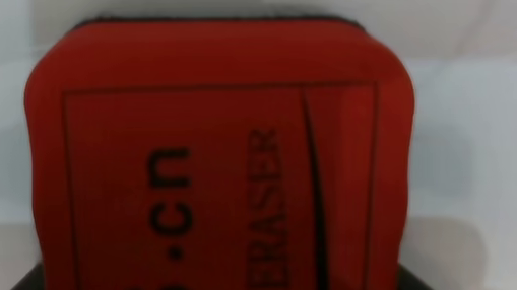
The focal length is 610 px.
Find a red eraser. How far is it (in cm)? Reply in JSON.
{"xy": [219, 162], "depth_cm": 9.3}
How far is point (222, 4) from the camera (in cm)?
10.3
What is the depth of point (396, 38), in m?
0.107
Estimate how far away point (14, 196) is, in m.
0.117
